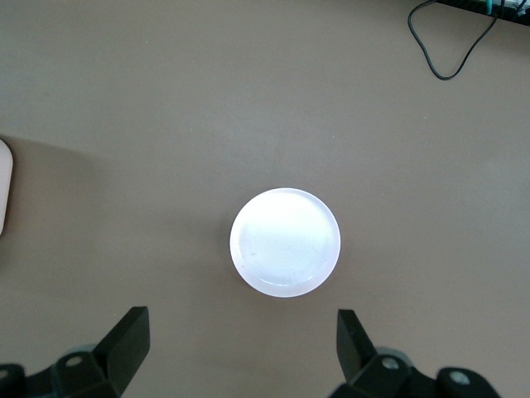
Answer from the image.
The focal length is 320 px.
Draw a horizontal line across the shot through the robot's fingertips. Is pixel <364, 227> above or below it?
Pixel <364, 227> appears above the robot's fingertips in the shot.

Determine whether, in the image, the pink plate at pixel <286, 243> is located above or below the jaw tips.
In the image, the pink plate at pixel <286, 243> is above the jaw tips.

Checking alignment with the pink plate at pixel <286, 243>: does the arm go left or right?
The answer is right.

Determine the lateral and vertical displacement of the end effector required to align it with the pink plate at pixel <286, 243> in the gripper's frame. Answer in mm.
It's 47 millimetres to the right and 57 millimetres down.

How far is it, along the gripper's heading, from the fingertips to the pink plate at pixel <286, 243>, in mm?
Approx. 377 millimetres.

